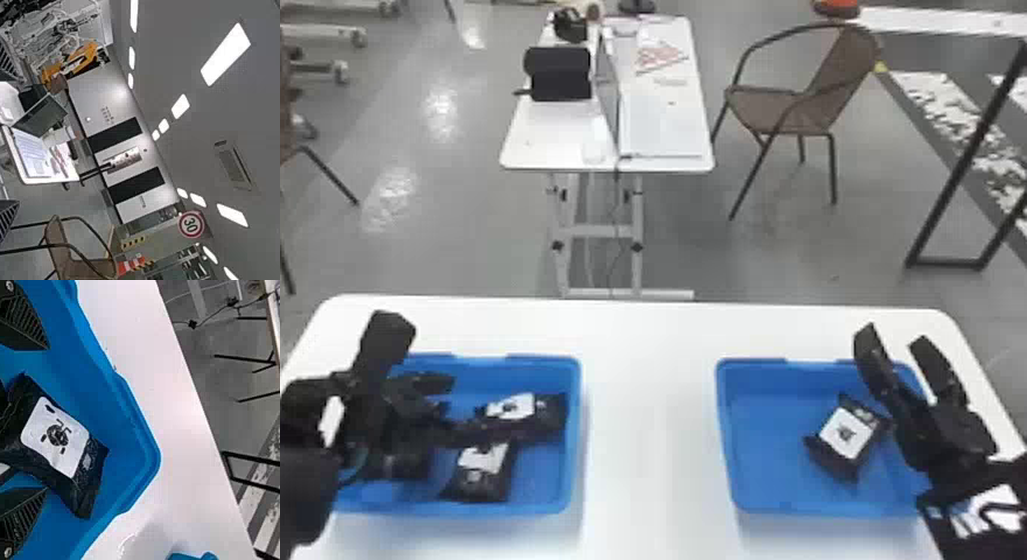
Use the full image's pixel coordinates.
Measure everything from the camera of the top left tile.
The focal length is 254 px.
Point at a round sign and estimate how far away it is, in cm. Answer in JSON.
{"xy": [190, 224], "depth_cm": 452.0}
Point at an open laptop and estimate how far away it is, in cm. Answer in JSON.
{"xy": [42, 114], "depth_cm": 126.2}
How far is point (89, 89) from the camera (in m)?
8.905
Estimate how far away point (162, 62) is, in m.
5.234
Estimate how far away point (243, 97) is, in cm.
304.1
